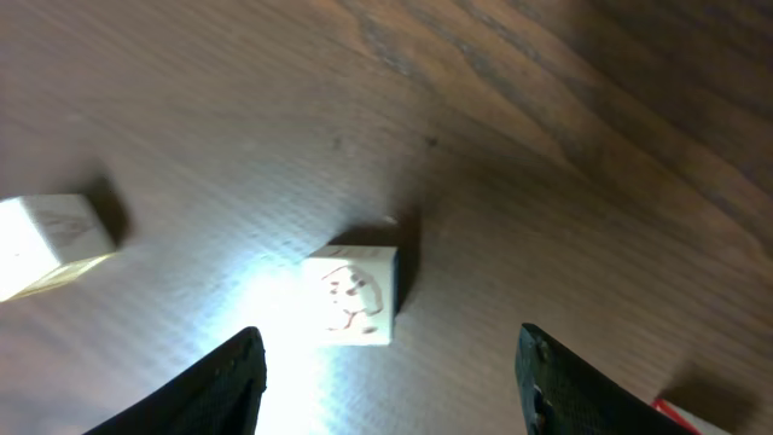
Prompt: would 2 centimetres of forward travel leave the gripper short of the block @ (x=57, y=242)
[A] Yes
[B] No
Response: A

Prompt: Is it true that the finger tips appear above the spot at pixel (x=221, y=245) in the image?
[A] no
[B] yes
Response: A

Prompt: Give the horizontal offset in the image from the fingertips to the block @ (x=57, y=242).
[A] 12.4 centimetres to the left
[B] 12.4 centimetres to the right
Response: A

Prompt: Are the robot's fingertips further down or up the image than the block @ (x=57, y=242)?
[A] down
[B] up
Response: A

